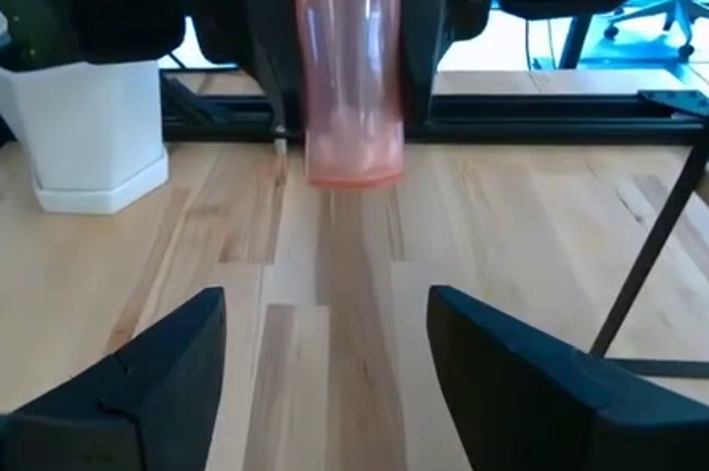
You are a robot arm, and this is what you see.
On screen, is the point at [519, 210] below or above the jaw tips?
above
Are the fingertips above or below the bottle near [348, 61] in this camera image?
below
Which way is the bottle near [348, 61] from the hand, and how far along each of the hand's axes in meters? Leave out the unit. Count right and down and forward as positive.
0.003, -0.048, 0.021
